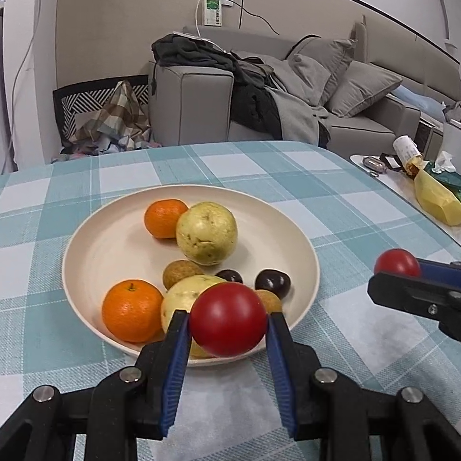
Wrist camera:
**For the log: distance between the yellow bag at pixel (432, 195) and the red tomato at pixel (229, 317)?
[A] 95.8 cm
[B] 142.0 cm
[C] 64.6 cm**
C

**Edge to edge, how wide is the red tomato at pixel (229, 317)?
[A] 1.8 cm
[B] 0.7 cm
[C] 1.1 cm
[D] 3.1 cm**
D

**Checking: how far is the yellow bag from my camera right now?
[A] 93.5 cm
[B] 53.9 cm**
B

